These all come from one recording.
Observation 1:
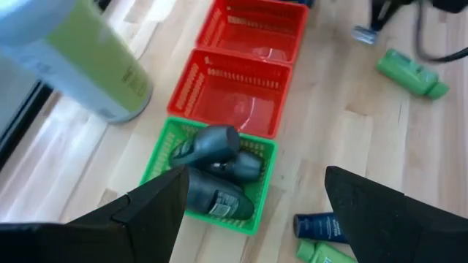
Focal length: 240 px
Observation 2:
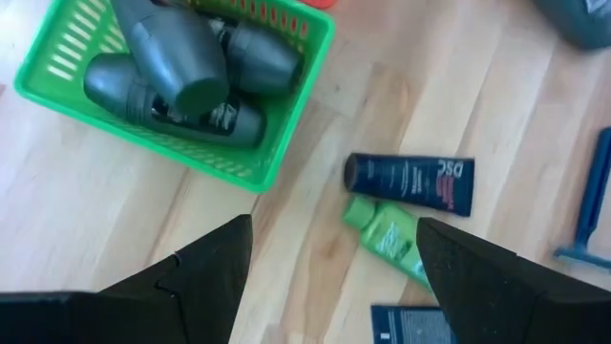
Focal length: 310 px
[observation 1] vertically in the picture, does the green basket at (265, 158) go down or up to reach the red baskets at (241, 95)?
up
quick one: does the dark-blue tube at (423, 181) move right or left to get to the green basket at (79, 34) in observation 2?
left
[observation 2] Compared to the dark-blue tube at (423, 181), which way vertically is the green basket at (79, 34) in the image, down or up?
up
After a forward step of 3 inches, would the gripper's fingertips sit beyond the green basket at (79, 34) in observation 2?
nope
